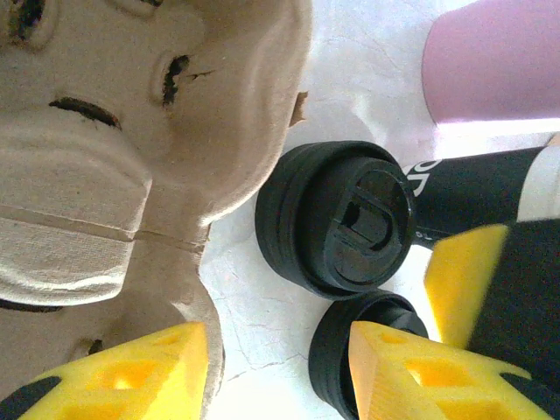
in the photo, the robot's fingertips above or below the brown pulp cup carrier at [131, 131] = Below
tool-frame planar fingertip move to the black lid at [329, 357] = Right: 3.4cm; down: 10.7cm
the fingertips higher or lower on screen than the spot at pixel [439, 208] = Lower
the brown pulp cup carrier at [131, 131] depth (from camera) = 12.4cm
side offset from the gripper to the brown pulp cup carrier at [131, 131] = Left: 5.3cm
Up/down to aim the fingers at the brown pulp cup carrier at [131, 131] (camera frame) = Up
